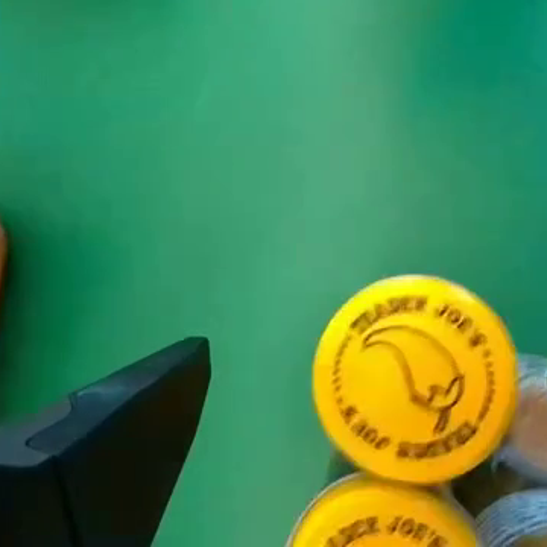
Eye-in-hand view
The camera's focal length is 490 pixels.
1. Suppose the wrist-camera picture is spun 180 degrees. Of the small grey-topped jar @ 535,515 or the yellow-lidded jar @ 417,379, which ends up closer to the image's bottom? Answer in JSON.
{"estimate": "the yellow-lidded jar"}
2. Suppose the arm on whichever side of the frame is closer handles the small grey-topped jar @ 535,515. Is that the right-side arm? Answer in JSON.
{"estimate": "yes"}
3. Would the centre of the photo get closer to the small grey-topped jar @ 535,515 if the small grey-topped jar @ 535,515 were nudged slightly rightward? Answer in JSON.
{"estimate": "no"}
4. If you index the photo as a matrix with rows counted from the top, does the yellow-lidded jar @ 417,379 sit in an earlier row than the small grey-topped jar @ 535,515? Answer in JSON.
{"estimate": "yes"}
